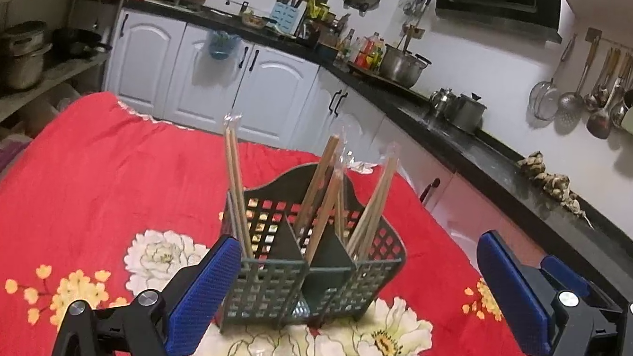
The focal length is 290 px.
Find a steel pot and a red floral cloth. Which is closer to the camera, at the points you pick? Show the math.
Steel pot: pixel (403, 67), depth ≈ 142.0 cm
Red floral cloth: pixel (109, 176), depth ≈ 29.9 cm
Comparison: 29.9 < 142.0
Answer: red floral cloth
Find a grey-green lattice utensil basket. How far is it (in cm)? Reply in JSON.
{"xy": [277, 290], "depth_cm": 23.3}
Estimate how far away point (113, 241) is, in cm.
23.0
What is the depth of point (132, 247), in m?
0.241
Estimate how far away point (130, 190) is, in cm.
30.6
